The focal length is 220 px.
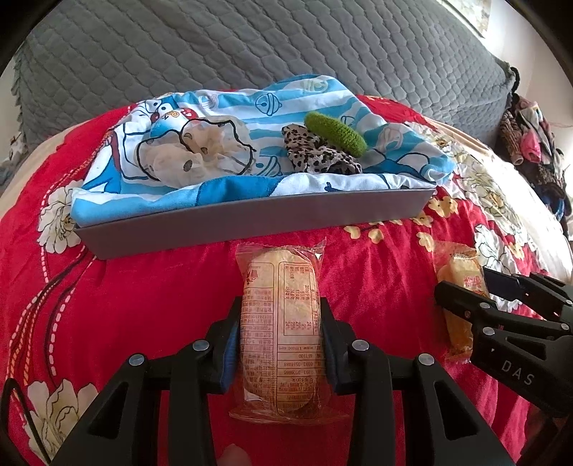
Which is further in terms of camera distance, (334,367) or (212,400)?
(212,400)

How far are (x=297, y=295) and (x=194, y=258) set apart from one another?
0.265 ft

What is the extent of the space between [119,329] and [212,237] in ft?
0.30

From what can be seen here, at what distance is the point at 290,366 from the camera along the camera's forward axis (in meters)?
0.08

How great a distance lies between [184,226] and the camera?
0.433 feet

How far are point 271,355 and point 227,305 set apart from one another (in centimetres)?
5.3

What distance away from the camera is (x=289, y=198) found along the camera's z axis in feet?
0.45

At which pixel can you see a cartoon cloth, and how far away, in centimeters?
(229,143), 16.9 centimeters

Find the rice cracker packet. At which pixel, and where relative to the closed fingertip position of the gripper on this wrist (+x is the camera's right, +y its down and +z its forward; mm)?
[281, 323], offset (-1, -1, -37)

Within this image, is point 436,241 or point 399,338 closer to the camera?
point 399,338

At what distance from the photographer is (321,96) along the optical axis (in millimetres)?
256

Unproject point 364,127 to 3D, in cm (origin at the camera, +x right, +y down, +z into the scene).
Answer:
(9.6, -14.1, 22.4)

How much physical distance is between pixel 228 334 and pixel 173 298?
0.06 m

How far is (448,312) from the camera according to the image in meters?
0.12

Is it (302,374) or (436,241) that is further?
(436,241)

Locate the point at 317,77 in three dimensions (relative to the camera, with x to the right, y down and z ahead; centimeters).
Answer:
(5.0, -24.7, 25.3)

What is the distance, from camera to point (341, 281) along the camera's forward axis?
5.56 inches

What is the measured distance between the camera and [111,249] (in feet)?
0.42

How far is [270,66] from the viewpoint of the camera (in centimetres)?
39.7

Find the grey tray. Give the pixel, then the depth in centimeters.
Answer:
(251,219), 14.3 centimeters
